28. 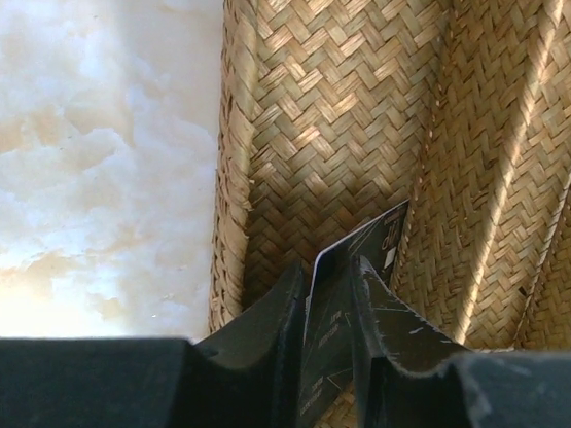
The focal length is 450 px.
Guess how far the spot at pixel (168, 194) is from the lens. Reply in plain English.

The spot at pixel (168, 194) sits 18.1cm from the camera.

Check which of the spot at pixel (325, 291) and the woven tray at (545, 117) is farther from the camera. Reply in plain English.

Between the spot at pixel (325, 291) and the woven tray at (545, 117), the more distant from the lens is the woven tray at (545, 117).

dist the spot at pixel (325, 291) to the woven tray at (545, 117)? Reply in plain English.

The distance of the spot at pixel (325, 291) from the woven tray at (545, 117) is about 13.4cm.

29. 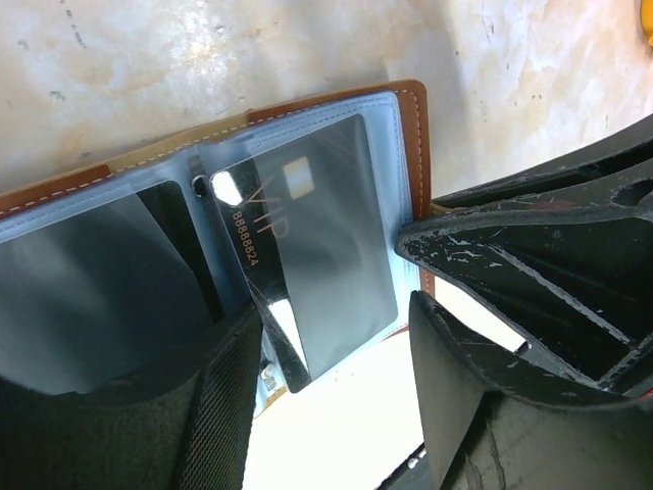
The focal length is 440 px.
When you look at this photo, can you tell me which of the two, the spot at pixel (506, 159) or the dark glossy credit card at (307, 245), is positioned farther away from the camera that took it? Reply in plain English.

From the camera's viewpoint, the farther of the spot at pixel (506, 159) and the dark glossy credit card at (307, 245) is the spot at pixel (506, 159).

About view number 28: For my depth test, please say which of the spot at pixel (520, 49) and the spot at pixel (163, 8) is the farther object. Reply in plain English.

Between the spot at pixel (520, 49) and the spot at pixel (163, 8), the object deeper in the scene is the spot at pixel (163, 8).

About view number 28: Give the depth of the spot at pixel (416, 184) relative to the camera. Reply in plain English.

In camera coordinates, the spot at pixel (416, 184) has a depth of 18.9cm.

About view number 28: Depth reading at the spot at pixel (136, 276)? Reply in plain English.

The spot at pixel (136, 276) has a depth from the camera of 19.3cm.

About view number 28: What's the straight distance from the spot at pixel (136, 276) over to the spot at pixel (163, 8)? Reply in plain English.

The Euclidean distance from the spot at pixel (136, 276) to the spot at pixel (163, 8) measures 10.5cm.

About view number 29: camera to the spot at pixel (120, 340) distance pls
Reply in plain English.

Along the camera's viewing axis, the spot at pixel (120, 340) is 11.9cm out.

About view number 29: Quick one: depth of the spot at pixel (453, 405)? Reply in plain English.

The estimated depth of the spot at pixel (453, 405) from the camera is 8.9cm.

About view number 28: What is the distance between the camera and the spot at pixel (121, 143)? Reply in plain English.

Measured from the camera, the spot at pixel (121, 143) is 17.1cm away.

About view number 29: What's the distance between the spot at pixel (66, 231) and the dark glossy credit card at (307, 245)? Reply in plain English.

The 3D distance between the spot at pixel (66, 231) and the dark glossy credit card at (307, 245) comes to 6.6cm.

